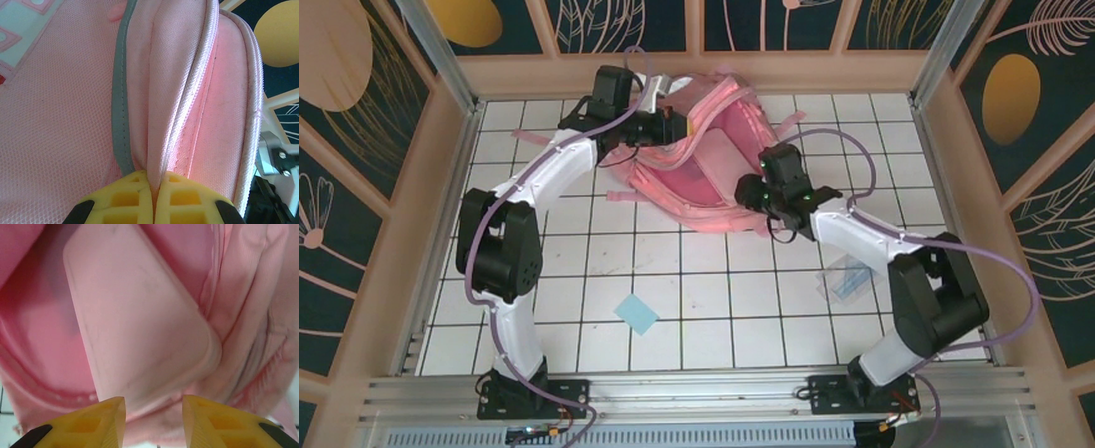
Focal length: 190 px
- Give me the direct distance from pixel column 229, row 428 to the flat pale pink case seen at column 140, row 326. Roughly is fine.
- 8 cm
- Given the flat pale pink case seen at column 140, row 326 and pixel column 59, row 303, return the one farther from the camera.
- pixel column 59, row 303
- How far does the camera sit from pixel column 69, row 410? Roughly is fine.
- 17 cm
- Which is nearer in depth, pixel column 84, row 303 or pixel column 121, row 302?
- pixel column 121, row 302
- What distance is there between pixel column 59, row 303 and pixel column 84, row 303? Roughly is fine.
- 9 cm
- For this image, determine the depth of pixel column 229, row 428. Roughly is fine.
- 7 cm
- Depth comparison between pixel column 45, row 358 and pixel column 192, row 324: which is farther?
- pixel column 45, row 358
